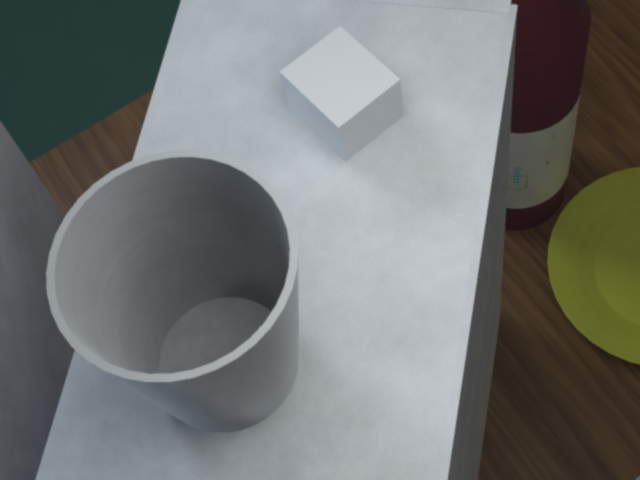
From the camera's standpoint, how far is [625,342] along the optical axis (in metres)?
0.886

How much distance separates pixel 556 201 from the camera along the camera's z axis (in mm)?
939

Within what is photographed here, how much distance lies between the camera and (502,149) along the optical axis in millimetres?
594

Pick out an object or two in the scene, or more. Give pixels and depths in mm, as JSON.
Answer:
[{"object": "block", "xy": [343, 93], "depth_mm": 516}]

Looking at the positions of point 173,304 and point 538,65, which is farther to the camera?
point 538,65

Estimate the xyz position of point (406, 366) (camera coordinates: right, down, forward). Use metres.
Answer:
(0.037, 0.054, 0.486)

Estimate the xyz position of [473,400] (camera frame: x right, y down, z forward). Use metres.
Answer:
(0.083, 0.087, 0.617)

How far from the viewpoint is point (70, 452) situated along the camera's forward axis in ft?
1.598

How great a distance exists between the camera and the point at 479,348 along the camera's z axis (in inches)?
24.09

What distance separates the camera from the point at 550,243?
36.42 inches

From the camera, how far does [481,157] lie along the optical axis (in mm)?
528

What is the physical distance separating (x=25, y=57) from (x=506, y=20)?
1.595 m

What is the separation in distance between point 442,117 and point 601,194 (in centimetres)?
44.1

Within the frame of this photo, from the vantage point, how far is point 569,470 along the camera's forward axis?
86.1cm

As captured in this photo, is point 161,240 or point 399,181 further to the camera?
point 399,181

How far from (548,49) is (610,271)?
0.253 metres

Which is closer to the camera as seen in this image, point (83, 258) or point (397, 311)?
point (83, 258)

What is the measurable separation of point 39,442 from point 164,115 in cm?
20.5
